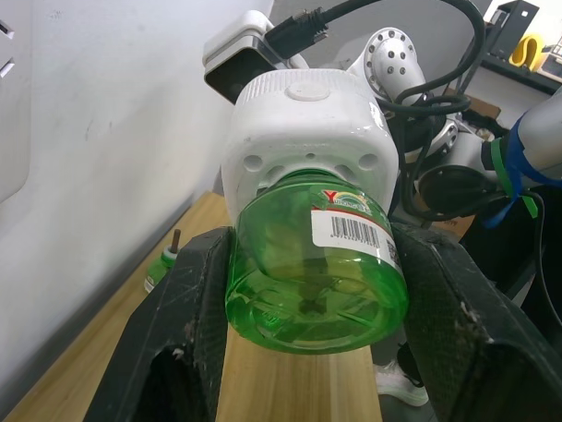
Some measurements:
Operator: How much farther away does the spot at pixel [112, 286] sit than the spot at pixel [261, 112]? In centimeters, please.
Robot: 29.8 cm
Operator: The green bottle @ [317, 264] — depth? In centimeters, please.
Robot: 7.0 cm
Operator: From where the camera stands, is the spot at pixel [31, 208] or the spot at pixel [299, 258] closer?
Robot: the spot at pixel [299, 258]
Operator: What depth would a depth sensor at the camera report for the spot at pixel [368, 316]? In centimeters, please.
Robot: 7.9 cm
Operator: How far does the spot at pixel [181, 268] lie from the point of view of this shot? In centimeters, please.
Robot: 7.2 cm
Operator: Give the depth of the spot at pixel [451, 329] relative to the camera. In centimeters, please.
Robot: 6.4 cm
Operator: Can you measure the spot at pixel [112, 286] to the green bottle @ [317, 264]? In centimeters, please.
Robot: 39.1 cm
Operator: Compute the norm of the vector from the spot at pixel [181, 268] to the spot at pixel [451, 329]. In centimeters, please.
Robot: 5.2 cm
